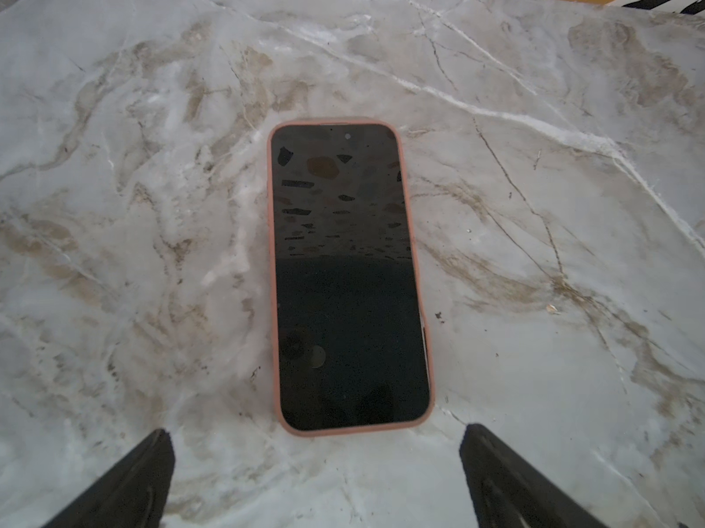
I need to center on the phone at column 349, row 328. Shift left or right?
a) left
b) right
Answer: b
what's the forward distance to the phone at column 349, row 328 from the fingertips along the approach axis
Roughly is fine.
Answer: 6 cm
